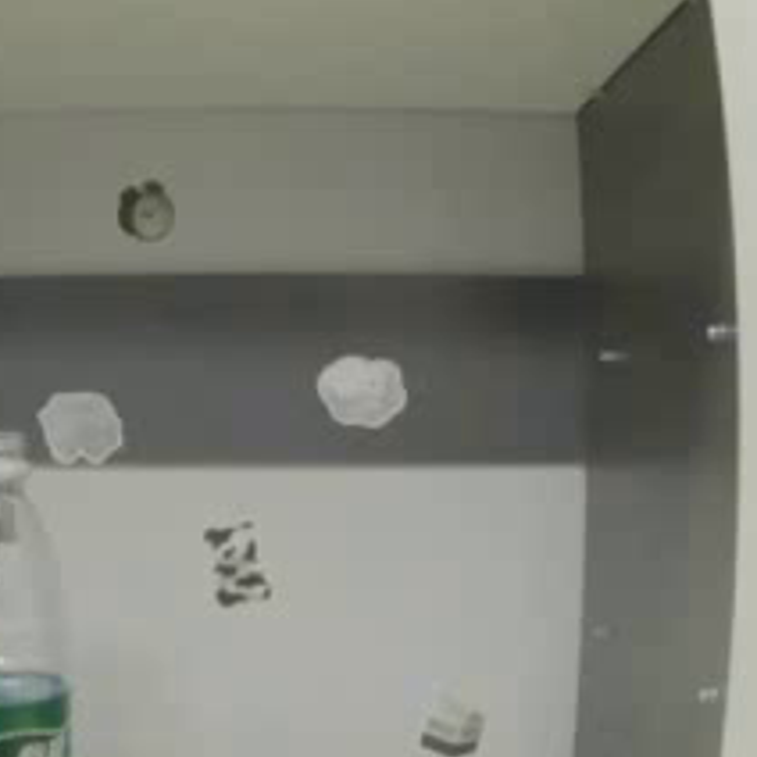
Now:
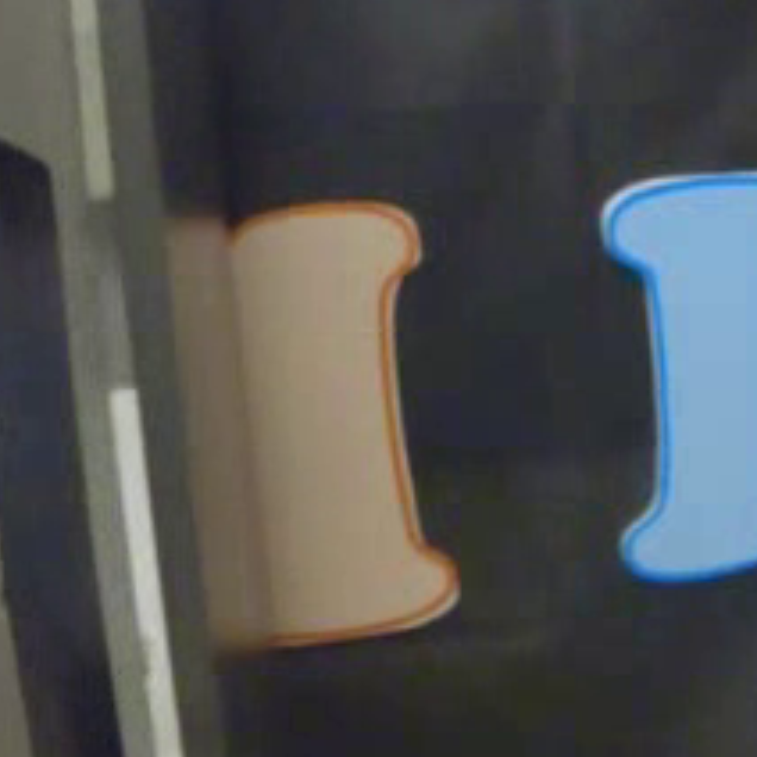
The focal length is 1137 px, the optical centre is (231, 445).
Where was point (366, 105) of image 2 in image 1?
hidden
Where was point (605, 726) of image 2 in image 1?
out of view
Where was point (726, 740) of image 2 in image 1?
out of view
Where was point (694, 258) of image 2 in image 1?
out of view
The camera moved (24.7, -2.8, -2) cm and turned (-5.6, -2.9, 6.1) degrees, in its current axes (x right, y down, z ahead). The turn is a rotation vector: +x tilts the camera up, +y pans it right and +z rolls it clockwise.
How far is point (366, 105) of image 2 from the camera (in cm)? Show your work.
Match in image 1: hidden, so can't triangulate
Depth by eye: about 66.4 cm
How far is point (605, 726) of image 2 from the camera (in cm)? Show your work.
Match in image 1: out of view, so can't triangulate
Depth by eye: about 70.2 cm
